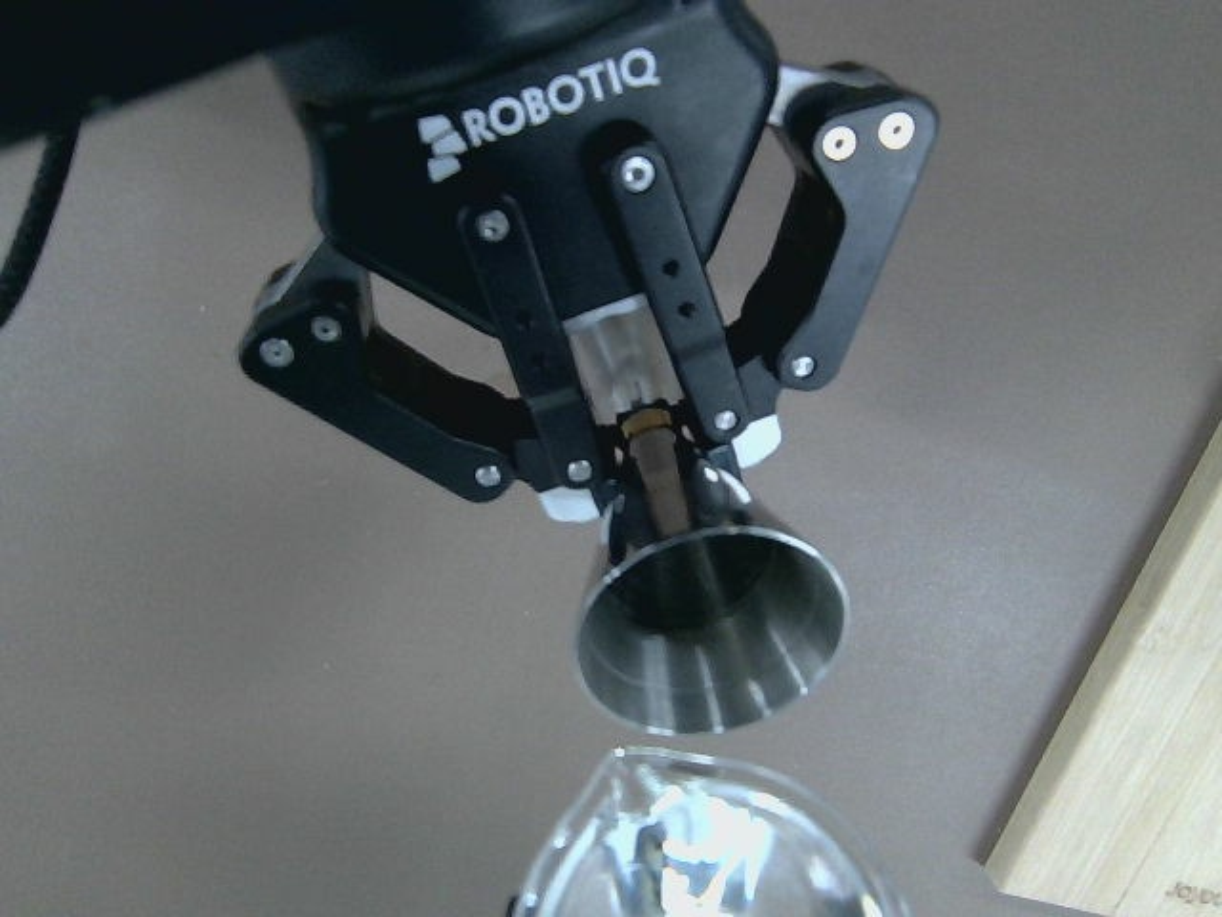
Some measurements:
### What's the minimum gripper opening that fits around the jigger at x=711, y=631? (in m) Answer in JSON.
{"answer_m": 0.045}

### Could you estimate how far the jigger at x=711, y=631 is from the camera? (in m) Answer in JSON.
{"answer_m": 0.173}

